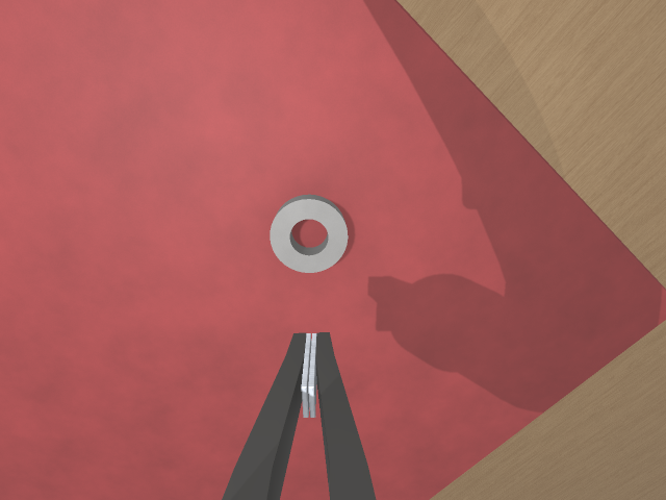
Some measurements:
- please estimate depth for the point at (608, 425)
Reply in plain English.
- Maybe 64.4 in.
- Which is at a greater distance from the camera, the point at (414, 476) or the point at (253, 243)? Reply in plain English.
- The point at (414, 476) is the more distant one.
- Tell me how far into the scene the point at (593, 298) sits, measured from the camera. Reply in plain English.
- Roughly 12.4 in.
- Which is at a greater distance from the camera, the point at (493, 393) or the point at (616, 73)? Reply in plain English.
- The point at (616, 73) lies farther out.
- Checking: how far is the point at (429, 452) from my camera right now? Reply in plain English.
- It's 15.3 in away.
